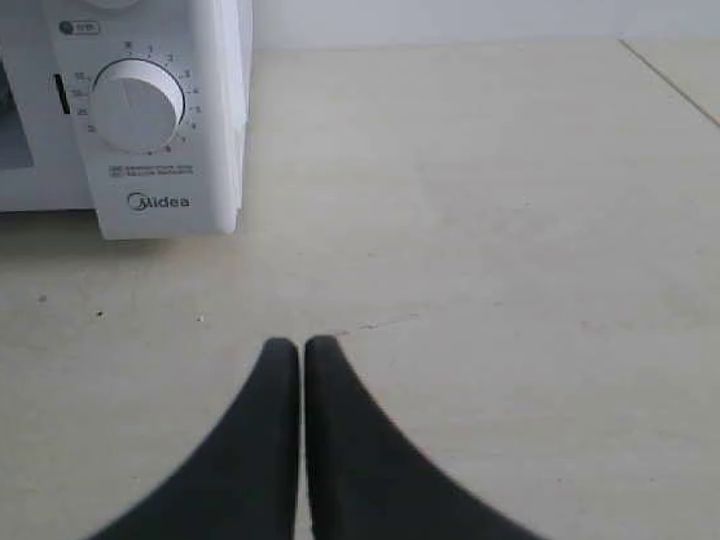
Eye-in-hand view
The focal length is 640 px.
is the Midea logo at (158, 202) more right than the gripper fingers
no
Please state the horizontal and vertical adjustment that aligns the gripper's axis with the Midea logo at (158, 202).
You'd move 8.1 centimetres to the left and 5.4 centimetres down.
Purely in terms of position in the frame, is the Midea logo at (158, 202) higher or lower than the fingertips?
The Midea logo at (158, 202) is higher in the frame.
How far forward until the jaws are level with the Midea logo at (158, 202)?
The Midea logo at (158, 202): 25.0 centimetres.
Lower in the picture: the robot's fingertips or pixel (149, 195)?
The robot's fingertips are lower in the picture.
